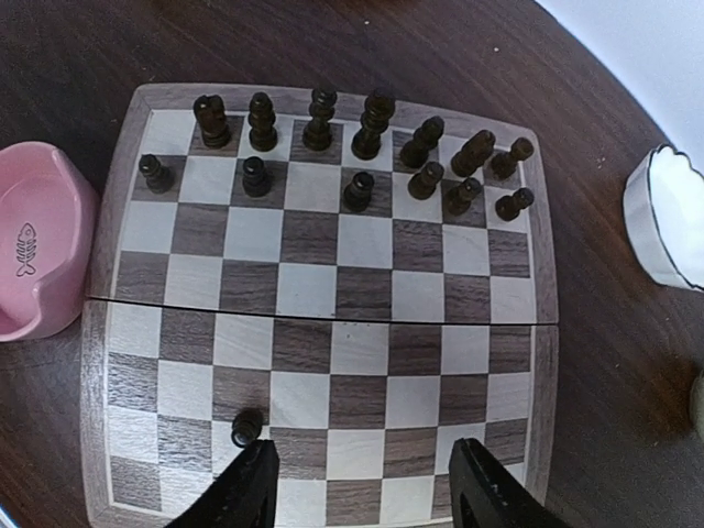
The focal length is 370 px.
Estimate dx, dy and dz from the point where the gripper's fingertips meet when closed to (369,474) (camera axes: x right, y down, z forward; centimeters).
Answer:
(0.5, 6.1, 8.8)

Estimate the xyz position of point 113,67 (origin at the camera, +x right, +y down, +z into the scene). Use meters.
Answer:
(-0.195, -0.155, 0.227)

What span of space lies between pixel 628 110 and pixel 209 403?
0.477 meters

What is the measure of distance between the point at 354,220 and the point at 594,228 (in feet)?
0.693

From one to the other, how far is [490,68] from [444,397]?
0.271 metres

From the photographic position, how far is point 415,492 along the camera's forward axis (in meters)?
0.182

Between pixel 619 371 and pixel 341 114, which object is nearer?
pixel 341 114

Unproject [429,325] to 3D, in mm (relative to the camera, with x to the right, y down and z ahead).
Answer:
(40, 35, 203)

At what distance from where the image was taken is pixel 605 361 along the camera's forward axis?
0.247 m

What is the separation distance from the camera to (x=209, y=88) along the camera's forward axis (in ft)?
0.689

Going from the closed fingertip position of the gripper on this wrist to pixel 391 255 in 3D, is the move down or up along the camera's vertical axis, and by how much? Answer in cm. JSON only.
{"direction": "up", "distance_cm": 5.8}

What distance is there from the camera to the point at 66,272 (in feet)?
0.506

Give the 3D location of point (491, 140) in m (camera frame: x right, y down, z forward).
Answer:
(0.074, -0.067, 0.191)

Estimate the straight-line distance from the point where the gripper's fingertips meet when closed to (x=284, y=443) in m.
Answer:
0.101

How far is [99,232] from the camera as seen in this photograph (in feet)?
0.590

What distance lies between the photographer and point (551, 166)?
27.4 cm

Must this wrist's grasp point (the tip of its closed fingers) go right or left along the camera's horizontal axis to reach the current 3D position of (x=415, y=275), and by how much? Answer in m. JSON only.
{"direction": "right", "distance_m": 0.031}

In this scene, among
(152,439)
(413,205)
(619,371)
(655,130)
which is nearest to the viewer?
(152,439)

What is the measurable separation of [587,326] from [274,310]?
0.762 feet

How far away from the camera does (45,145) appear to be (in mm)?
169

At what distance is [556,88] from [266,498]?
0.381m

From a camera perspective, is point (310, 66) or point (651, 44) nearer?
point (310, 66)

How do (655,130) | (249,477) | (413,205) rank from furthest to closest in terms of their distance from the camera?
(655,130) → (413,205) → (249,477)

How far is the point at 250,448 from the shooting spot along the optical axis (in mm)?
85

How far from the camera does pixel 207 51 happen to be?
0.797 feet

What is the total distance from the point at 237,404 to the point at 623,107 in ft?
1.502

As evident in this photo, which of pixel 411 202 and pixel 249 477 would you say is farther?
pixel 411 202
